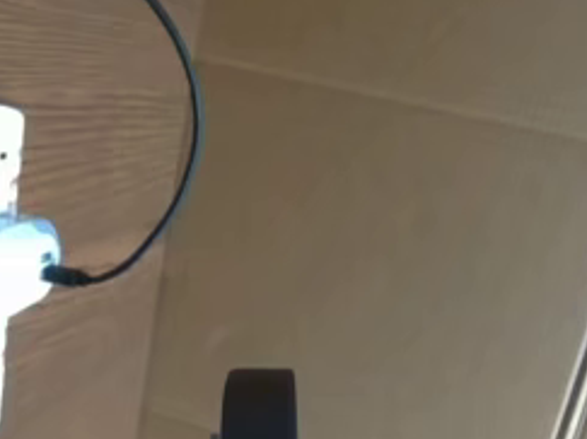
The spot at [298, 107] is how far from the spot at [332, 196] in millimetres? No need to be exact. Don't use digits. ninety millimetres
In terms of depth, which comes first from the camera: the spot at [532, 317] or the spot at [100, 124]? the spot at [100, 124]
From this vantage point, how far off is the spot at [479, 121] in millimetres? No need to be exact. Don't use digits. seven hundred twenty-seven millimetres
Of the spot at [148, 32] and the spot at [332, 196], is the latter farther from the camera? yes
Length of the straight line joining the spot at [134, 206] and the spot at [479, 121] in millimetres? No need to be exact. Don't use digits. three hundred twenty millimetres
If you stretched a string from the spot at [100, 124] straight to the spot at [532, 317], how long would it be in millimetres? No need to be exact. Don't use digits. four hundred thirty-two millimetres
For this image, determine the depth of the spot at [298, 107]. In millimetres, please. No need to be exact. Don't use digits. seven hundred fifty-seven millimetres
